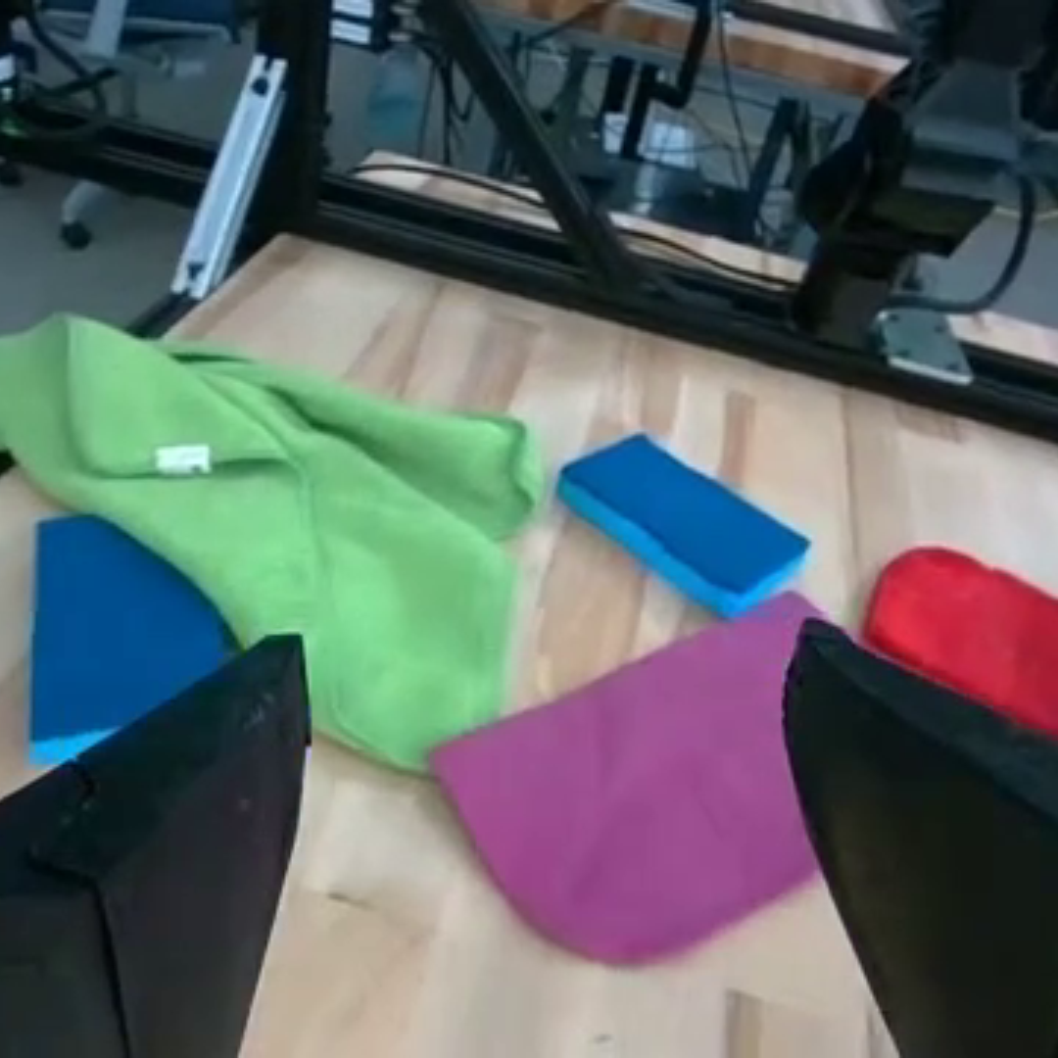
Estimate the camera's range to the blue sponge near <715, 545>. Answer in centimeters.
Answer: about 42.6 cm
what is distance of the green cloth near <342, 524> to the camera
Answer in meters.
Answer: about 0.397 m
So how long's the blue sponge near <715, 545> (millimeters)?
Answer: about 108 mm
